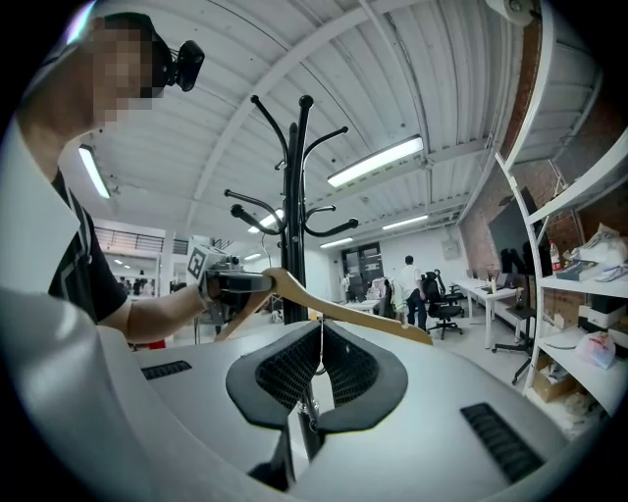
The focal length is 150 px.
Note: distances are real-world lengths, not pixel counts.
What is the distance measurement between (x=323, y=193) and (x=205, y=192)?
2212 millimetres

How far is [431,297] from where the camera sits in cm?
228.3

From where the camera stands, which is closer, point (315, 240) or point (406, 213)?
point (406, 213)

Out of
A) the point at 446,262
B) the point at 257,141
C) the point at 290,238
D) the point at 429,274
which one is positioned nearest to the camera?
the point at 290,238

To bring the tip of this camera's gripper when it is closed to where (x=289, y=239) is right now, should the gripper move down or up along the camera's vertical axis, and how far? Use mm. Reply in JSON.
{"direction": "up", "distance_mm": 72}

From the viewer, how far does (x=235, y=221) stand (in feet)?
11.067

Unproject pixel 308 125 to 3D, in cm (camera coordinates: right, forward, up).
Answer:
(-11.4, 136.5, 139.3)

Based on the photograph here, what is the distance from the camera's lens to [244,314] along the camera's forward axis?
251 mm

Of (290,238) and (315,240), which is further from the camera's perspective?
(315,240)

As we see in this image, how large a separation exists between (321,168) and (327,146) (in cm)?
40.8

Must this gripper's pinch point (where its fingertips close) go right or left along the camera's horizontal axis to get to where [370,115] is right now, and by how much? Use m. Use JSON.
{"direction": "right", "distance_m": 0.568}

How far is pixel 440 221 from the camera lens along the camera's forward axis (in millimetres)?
3952

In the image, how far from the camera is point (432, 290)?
234.9cm

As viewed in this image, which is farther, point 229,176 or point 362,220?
point 362,220

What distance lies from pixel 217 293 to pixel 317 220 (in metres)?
3.898

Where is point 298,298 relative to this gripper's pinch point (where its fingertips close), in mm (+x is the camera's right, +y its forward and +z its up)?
(-26, 131, -29)

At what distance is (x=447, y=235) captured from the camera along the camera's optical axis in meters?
3.874

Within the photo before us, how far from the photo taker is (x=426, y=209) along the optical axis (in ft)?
10.652

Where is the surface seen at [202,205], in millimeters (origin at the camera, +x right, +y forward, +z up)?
(-2350, 2478, 890)

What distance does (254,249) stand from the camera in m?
4.804

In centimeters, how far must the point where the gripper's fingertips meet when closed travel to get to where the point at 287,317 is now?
18.7

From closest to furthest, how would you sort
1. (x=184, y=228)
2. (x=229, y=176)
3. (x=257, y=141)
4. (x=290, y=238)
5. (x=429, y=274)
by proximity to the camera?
(x=290, y=238)
(x=257, y=141)
(x=229, y=176)
(x=429, y=274)
(x=184, y=228)

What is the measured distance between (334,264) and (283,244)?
15.598ft

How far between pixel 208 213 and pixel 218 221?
0.442 meters

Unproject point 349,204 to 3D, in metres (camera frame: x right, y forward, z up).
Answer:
(0.713, 3.274, 1.032)

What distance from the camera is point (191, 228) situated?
3.094 meters

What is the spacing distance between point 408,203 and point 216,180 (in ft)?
13.459
